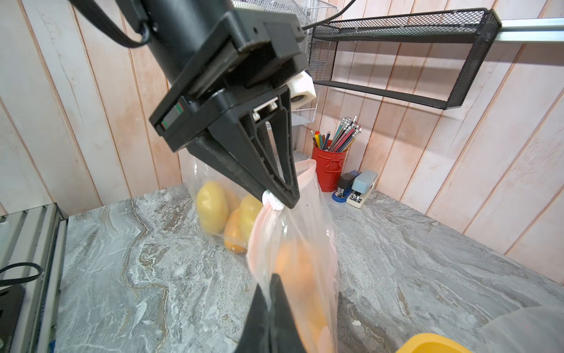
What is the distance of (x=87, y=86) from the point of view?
41.7cm

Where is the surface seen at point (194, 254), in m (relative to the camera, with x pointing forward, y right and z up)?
(0.368, -0.143, -0.140)

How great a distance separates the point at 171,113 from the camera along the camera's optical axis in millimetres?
128

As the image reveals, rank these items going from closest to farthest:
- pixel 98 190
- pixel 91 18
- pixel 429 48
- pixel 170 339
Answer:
pixel 91 18 < pixel 170 339 < pixel 429 48 < pixel 98 190

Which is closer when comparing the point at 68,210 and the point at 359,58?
the point at 68,210

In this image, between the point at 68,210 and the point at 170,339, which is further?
the point at 68,210

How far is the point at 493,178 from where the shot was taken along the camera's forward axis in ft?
1.379

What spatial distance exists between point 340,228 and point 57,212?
0.653 m

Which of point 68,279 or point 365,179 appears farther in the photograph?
point 365,179

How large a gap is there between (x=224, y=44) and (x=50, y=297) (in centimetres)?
42.2

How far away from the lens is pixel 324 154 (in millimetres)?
529

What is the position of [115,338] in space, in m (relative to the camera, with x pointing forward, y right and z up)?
(0.254, -0.200, -0.197)

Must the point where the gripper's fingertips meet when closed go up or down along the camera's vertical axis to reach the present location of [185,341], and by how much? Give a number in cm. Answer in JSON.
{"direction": "down", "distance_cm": 15.3}

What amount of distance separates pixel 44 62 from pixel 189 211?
377mm

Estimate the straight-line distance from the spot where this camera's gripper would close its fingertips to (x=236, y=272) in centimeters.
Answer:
27.7

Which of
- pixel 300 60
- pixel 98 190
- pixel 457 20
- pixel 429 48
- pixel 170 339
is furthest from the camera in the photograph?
pixel 98 190

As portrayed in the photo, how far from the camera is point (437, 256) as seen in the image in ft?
1.320

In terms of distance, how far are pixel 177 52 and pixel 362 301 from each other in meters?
0.383

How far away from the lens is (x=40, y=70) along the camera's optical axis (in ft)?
1.220

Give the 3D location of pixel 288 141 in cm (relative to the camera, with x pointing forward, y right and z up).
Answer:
(14.3, 1.3, 2.2)

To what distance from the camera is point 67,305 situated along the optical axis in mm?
282

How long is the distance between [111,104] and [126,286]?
0.371m

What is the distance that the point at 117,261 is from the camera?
34.6cm

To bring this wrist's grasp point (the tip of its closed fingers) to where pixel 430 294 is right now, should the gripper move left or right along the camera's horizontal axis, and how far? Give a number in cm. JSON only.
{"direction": "right", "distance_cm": 27.1}

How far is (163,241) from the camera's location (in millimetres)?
389

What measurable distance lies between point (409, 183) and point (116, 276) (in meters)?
0.689

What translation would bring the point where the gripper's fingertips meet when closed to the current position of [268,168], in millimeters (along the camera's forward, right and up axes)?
(40, -2, 54)
